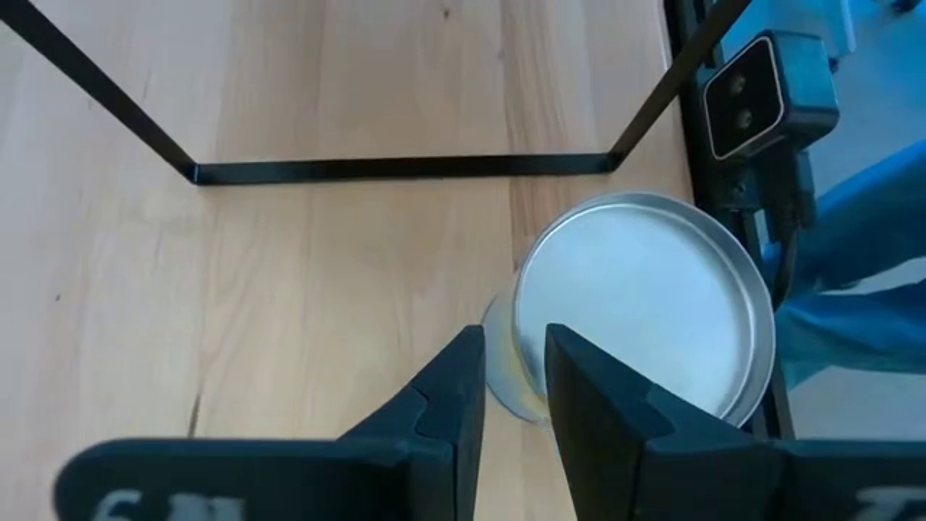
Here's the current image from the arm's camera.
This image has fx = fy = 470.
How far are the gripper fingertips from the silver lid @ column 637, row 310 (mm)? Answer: 39 mm
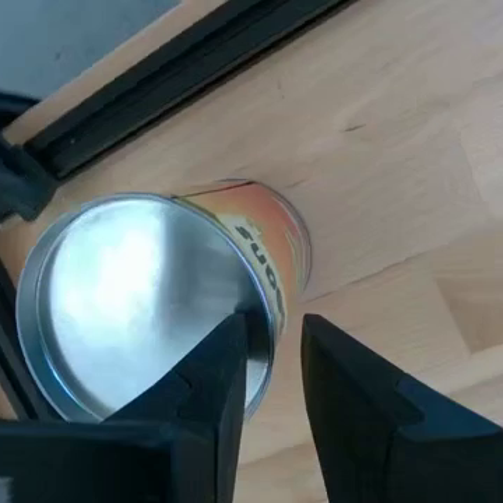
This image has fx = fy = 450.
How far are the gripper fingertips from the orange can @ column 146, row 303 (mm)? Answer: 33 mm
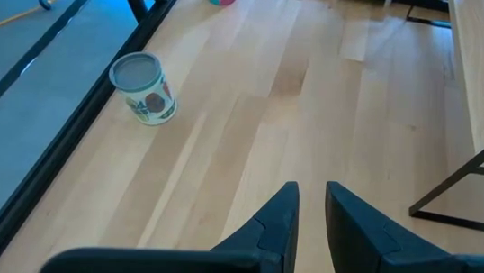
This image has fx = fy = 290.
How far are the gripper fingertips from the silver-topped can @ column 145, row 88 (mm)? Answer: 337 mm
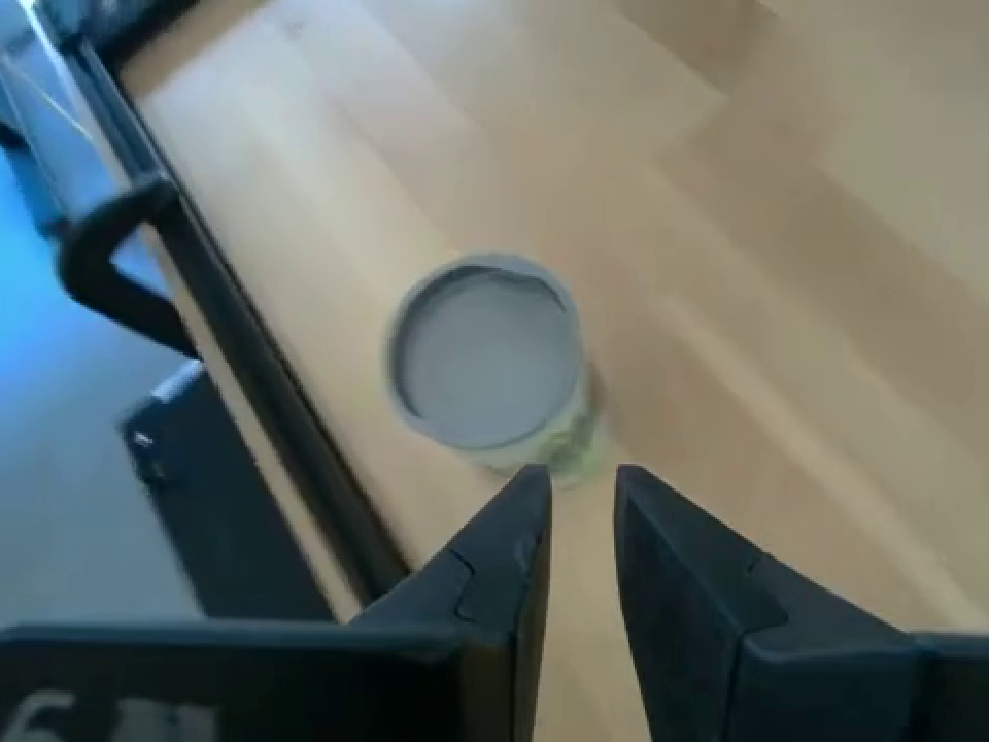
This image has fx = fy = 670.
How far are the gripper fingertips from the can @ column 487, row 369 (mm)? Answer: 106 mm
